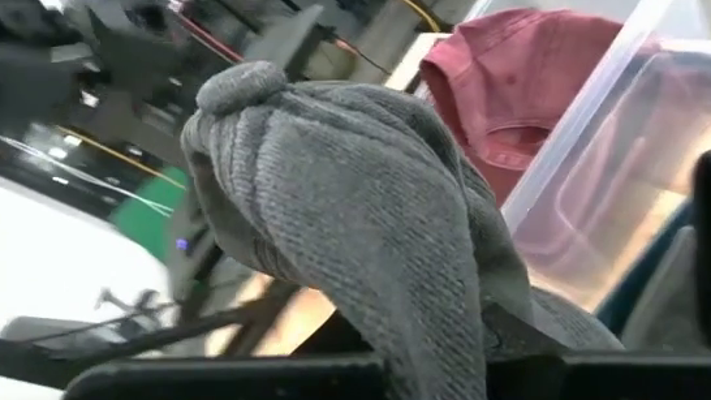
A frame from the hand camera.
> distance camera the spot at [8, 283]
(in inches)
109.6
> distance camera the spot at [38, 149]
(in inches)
124.5
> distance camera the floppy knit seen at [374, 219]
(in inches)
3.0
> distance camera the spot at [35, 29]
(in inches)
9.9
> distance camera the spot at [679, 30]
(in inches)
10.4
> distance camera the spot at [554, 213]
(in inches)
10.7
